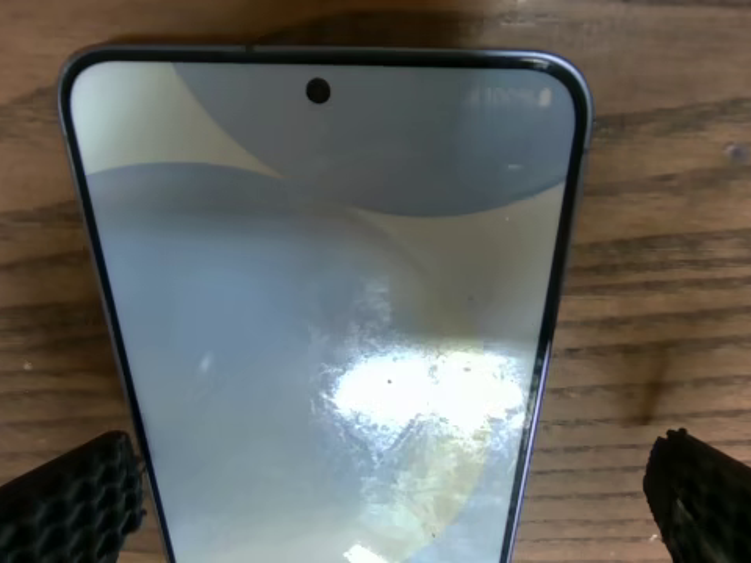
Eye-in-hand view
**Exercise: find the lateral displacement from the fingertips to the phone at (329,188). Give it in cm.**
left by 0.7 cm

**Is it an upward or downward move in the gripper's image to point at the phone at (329,188)?**
up

**what depth is the phone at (329,188) at
Give it in cm.**
7.6 cm

